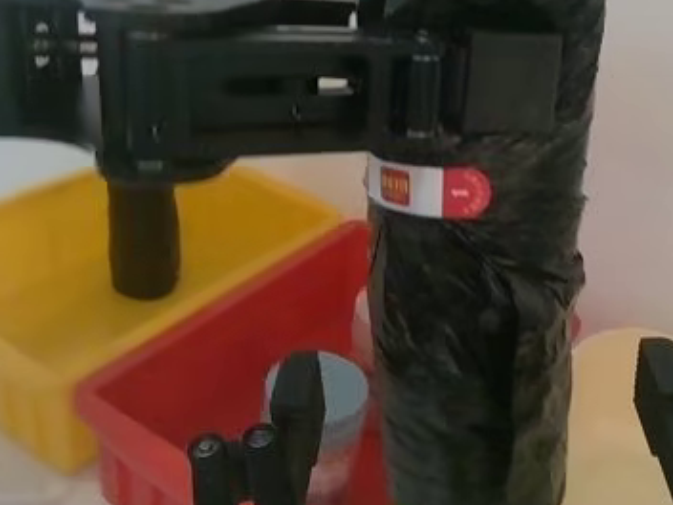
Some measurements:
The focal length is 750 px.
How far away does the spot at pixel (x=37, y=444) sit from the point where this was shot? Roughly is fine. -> 0.42 m.
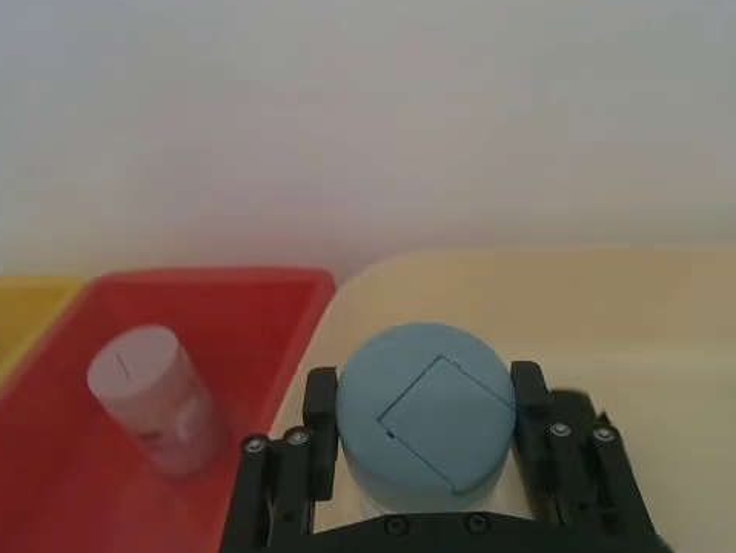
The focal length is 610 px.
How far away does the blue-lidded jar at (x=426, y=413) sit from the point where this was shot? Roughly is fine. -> 0.15 m.
